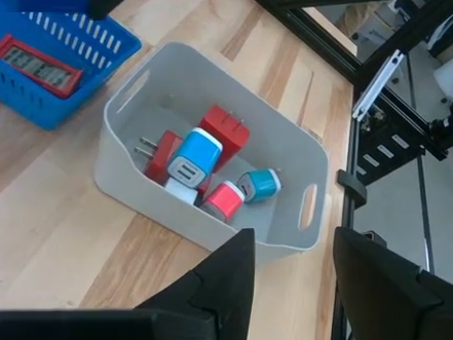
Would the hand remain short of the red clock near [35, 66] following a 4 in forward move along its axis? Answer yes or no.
Yes
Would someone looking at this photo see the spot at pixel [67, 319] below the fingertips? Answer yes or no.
Yes.
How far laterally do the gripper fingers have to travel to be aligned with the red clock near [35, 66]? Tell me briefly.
Approximately 8.3 in to the left.
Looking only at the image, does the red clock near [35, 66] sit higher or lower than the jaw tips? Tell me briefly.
In the image, the red clock near [35, 66] appears higher than the jaw tips.
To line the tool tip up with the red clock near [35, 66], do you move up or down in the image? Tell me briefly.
Up, as the camera sees it.
